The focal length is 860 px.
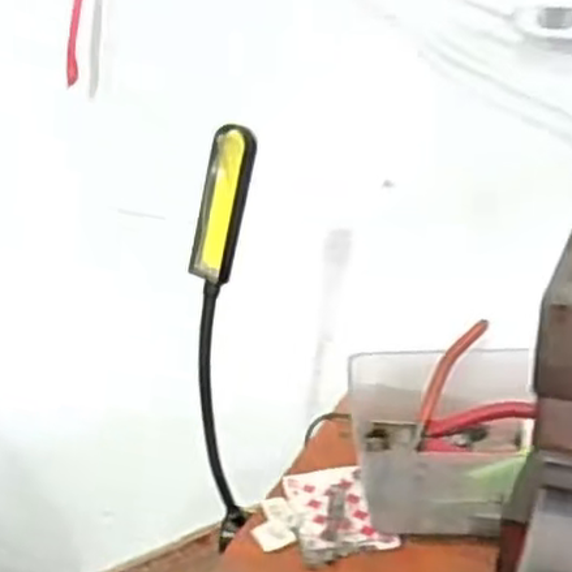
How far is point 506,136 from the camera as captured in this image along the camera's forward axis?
1.916 ft

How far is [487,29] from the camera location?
0.56m

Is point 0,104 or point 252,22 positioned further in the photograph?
point 0,104

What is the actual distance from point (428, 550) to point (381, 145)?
0.938ft

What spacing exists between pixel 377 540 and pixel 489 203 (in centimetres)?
24.5

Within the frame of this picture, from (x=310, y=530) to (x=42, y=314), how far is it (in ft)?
2.00

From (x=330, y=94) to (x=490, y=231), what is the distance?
148 mm

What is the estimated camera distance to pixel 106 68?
0.71 meters

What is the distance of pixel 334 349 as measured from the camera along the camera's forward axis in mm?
704

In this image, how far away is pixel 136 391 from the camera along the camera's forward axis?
3.667 feet

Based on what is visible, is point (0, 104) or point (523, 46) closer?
point (523, 46)

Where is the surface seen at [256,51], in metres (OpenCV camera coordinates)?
(-0.022, -0.169, 0.634)

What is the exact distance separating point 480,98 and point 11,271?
24.68 inches

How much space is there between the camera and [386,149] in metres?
0.63

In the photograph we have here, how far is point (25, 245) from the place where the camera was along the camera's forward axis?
3.305 feet

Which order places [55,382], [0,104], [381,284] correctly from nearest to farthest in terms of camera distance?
[381,284], [0,104], [55,382]

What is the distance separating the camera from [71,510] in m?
1.08

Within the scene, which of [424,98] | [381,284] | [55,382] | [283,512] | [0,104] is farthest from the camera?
[55,382]

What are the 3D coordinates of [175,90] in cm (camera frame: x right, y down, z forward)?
(-8.8, -15.4, 68.6)

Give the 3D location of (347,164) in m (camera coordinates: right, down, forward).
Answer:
(0.044, -0.089, 0.649)

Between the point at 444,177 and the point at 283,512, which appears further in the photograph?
the point at 444,177

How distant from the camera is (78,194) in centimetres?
101.4

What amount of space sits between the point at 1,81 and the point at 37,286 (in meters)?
0.24
